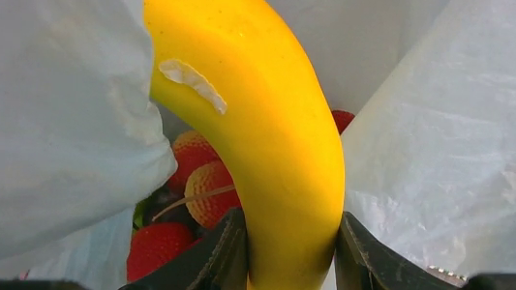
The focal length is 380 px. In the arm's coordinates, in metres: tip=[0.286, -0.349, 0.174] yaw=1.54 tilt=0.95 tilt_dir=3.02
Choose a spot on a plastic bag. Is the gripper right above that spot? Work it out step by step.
Plastic bag: pixel (80, 148)
Spot straight below the gripper: (291, 216)
Error right in the image ≈ -0.068 m
Error up in the image ≈ 0.022 m
Image right, in the arm's axes = (cos(yaw), sin(yaw)) = (cos(1.54), sin(1.54)) = (0.031, 1.000)
Image up, in the arm's axes = (-sin(yaw), cos(yaw)) = (-1.000, 0.031)
Move = error right × image right + error up × image up = -0.068 × (0.031, 1.000) + 0.022 × (-1.000, 0.031) = (-0.024, -0.067) m
Goal = tip + move = (0.286, -0.349) + (-0.024, -0.067) = (0.262, -0.416) m
Distance to move = √((-0.024)² + (-0.067)²) = 0.071 m
Lined up (within 0.02 m)? 0.071 ≥ 0.02, so no
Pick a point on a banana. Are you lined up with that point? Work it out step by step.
Banana: pixel (233, 72)
Spot straight below the gripper: (291, 216)
Error right in the image ≈ -0.021 m
Error up in the image ≈ 0.041 m
Image right, in the arm's axes = (cos(yaw), sin(yaw)) = (cos(1.54), sin(1.54)) = (0.031, 1.000)
Image up, in the arm's axes = (-sin(yaw), cos(yaw)) = (-1.000, 0.031)
Move = error right × image right + error up × image up = -0.021 × (0.031, 1.000) + 0.041 × (-1.000, 0.031) = (-0.042, -0.020) m
Goal = tip + move = (0.286, -0.349) + (-0.042, -0.020) = (0.244, -0.369) m
Distance to move = √((-0.042)² + (-0.020)²) = 0.047 m
Lined up (within 0.02 m)? 0.047 ≥ 0.02, so no
